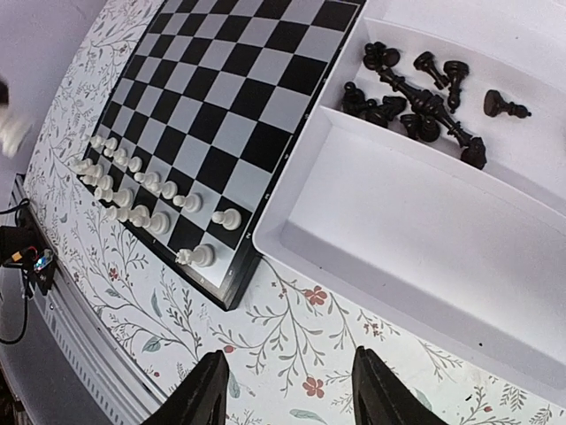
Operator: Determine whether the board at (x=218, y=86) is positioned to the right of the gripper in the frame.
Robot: No.
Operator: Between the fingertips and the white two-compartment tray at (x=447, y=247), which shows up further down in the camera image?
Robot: The fingertips.
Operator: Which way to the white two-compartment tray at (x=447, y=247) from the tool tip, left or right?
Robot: Right.
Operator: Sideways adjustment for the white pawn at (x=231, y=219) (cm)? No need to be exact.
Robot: Left by 4 cm.
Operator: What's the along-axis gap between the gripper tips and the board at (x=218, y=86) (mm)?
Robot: 206 mm.
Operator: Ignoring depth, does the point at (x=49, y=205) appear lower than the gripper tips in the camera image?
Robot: No.
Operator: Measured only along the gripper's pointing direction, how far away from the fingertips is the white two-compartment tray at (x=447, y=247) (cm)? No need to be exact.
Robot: 9 cm.
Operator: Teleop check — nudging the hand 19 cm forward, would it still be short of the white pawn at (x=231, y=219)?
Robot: No.
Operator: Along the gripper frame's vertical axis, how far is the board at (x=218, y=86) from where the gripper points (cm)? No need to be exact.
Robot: Up by 8 cm.
